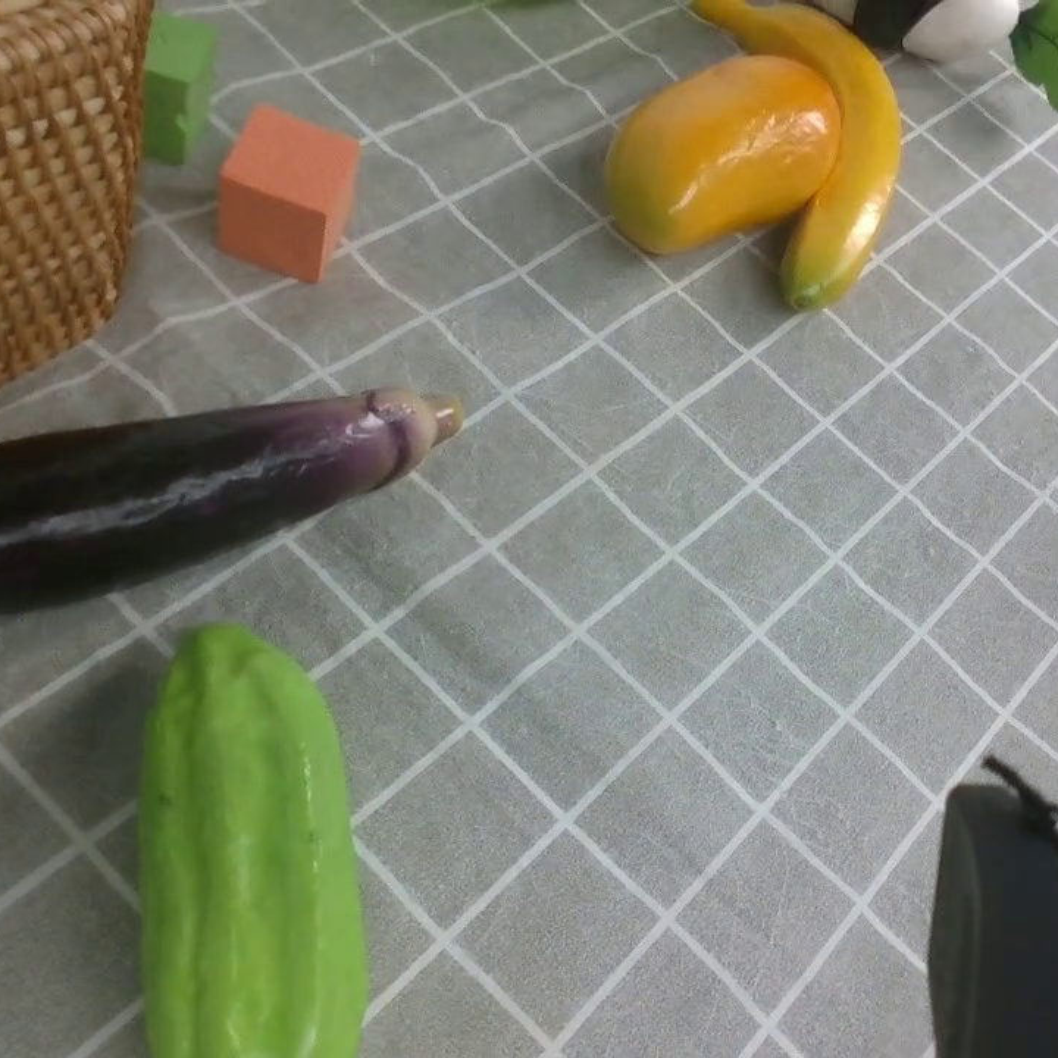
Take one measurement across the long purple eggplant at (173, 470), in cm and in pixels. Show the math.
Actual size ≈ 3.9 cm
Edges: (164, 419), (190, 564)
Apparent size = √((190 - 164)² + (564 - 419)²) = 147 px
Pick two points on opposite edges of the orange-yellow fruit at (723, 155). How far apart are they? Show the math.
Actual size ≈ 6.0 cm
Edges: (697, 73), (747, 229)
Apparent size = √((747 - 697)² + (229 - 73)²) = 164 px
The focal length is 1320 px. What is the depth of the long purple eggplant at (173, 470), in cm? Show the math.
Distance from the camera = focal length · actual size / apparent size = 1320 · 3.9 / 147 = 35.0 cm
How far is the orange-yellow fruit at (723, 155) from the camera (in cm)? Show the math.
Distance from the camera = focal length · actual size / apparent size = 1320 · 6.0 / 164 = 48.3 cm
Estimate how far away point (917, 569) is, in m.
0.47
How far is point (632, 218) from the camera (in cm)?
48.3
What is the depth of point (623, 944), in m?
0.36
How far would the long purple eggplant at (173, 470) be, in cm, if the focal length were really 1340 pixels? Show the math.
Distance from the camera = focal length · actual size / apparent size = 1340 · 3.9 / 147 = 35.6 cm
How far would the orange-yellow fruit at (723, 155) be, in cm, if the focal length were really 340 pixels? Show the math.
Distance from the camera = focal length · actual size / apparent size = 340 · 6.0 / 164 = 12.4 cm
